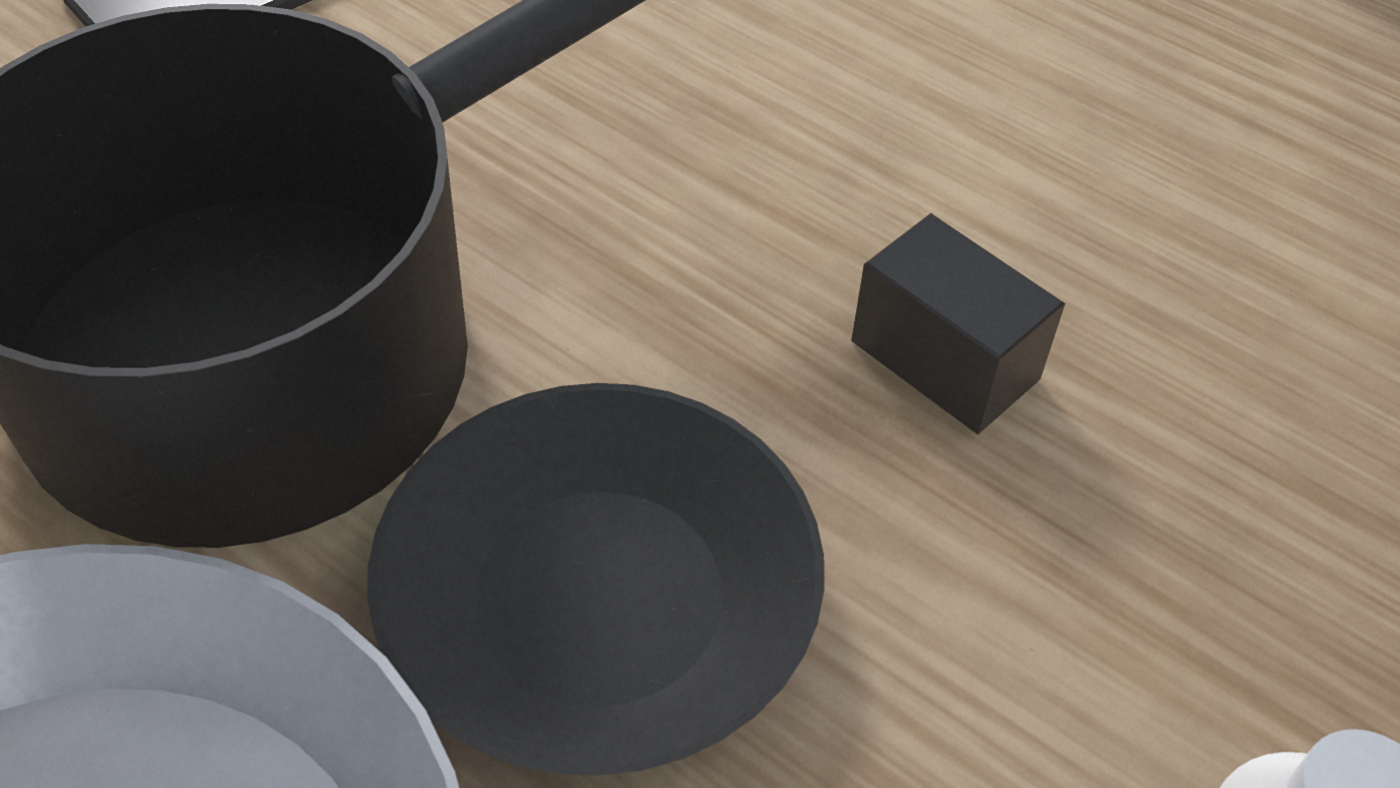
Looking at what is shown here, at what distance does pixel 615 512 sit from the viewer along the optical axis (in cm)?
50.9

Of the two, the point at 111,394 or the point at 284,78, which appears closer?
the point at 111,394

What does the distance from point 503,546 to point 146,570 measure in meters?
0.113

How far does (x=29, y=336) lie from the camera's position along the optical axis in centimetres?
55.0

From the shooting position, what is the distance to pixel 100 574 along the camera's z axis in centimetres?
44.9

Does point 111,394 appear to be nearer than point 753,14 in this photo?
Yes

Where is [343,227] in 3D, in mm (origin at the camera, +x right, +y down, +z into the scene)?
(-141, -66, 589)

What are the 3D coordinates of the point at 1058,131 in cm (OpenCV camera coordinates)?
(15.4, -11.3, 64.1)

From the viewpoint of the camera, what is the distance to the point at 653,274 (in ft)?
1.913

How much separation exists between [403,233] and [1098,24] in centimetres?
33.4

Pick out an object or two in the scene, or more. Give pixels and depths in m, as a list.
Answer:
- block (955, 322): 0.513 m

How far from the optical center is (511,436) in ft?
1.673

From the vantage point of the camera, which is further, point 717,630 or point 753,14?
point 753,14

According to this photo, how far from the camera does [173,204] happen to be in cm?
58.6

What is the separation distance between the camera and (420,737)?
0.415 meters

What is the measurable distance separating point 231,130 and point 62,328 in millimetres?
97

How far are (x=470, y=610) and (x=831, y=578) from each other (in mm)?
120

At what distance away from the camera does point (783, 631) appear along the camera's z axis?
0.465 meters
